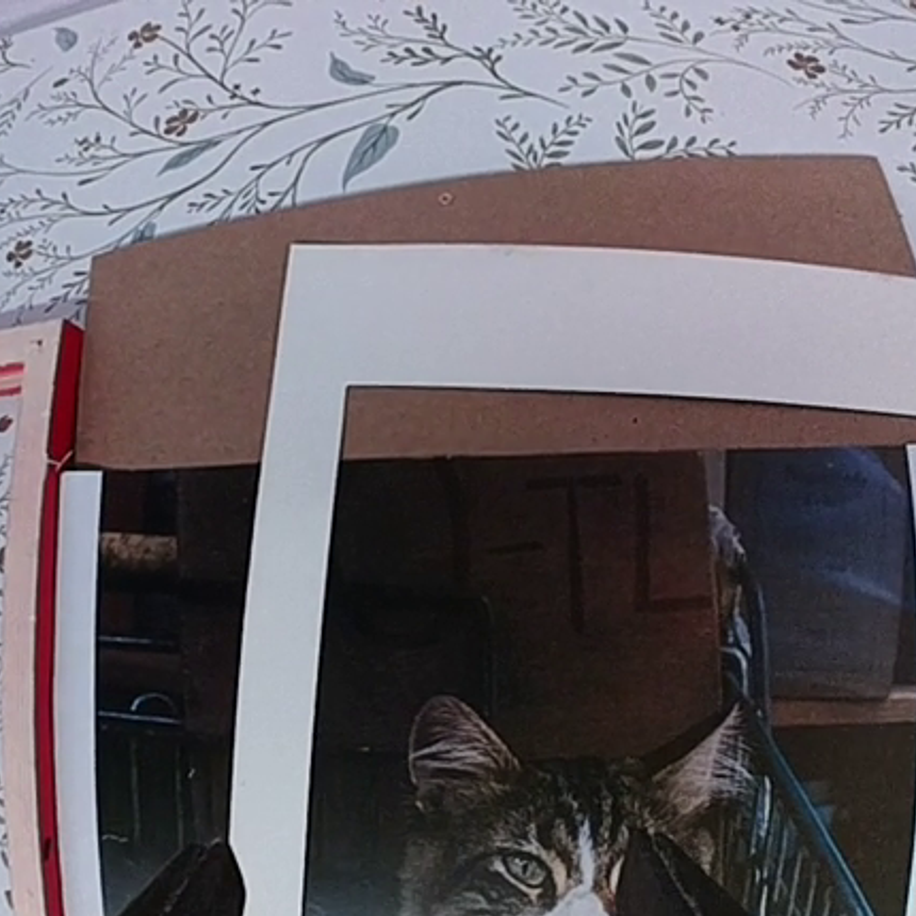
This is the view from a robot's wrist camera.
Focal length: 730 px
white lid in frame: no
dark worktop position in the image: no dark worktop visible
